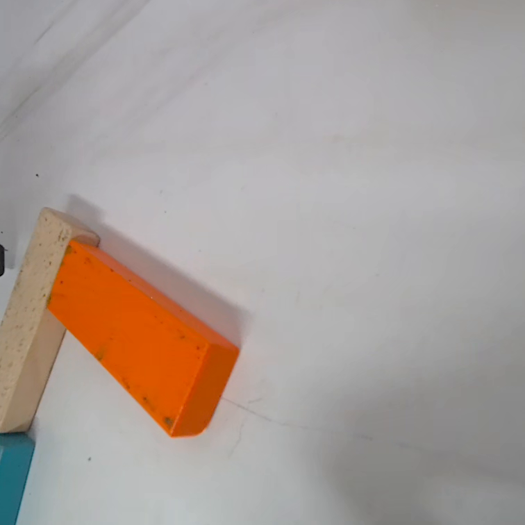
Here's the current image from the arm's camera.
Edge to edge, how wide is the orange block, in meters?
About 0.029 m
What distance separates the orange block from the camera, in meters?
About 0.140 m
